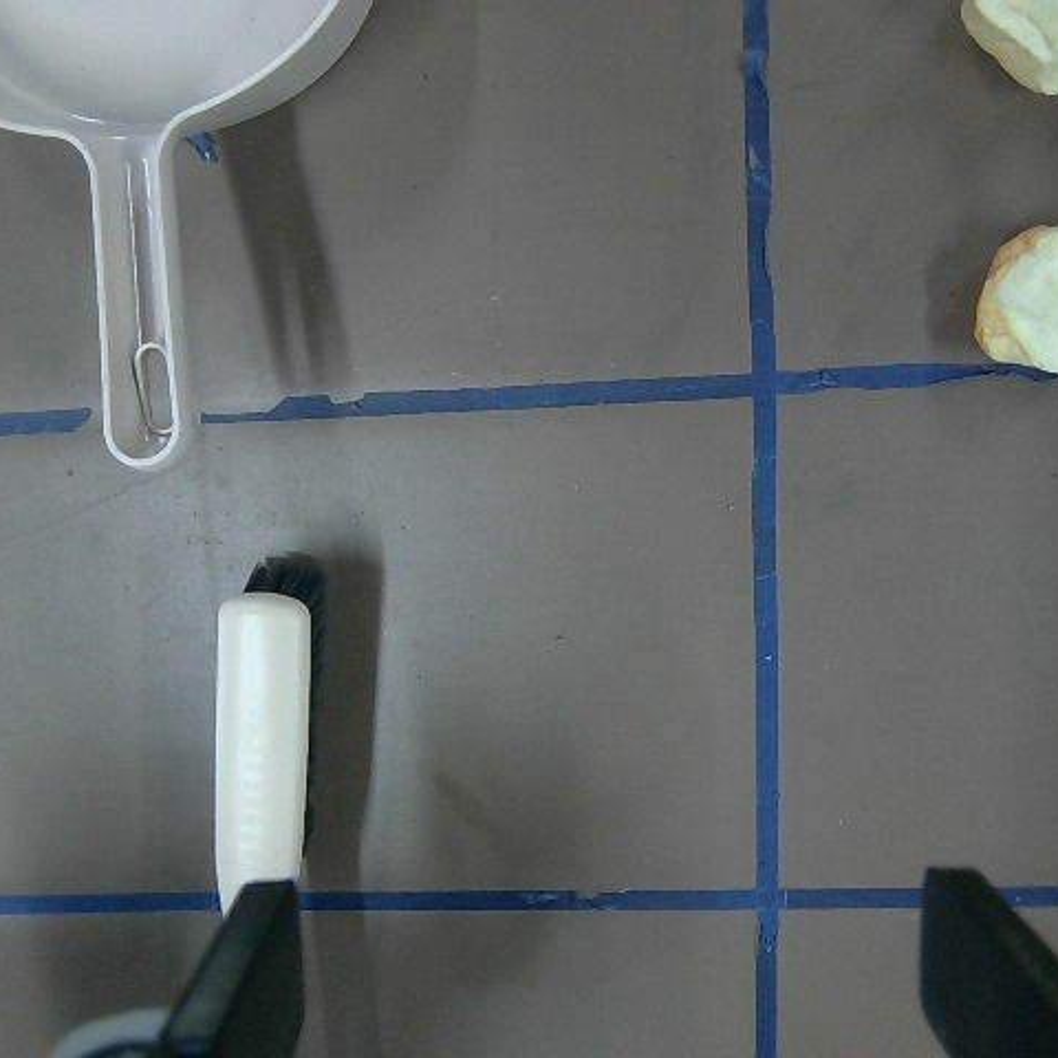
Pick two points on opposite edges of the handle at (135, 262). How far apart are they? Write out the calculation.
True size ≈ 12.7 cm
Edge pixels: (125, 137), (152, 465)
Size in pixels = sqrt((152 - 125)^2 + (465 - 137)^2) = 329 px
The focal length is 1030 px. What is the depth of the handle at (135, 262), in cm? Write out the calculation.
Depth = focal length * true size / size in pixels = 1030 * 12.7 / 329 = 39.8 cm
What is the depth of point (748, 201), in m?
0.427
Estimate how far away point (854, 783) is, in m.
0.465
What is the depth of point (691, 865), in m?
0.478
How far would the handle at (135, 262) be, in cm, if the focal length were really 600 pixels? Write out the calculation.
Depth = focal length * true size / size in pixels = 600 * 12.7 / 329 = 23.2 cm
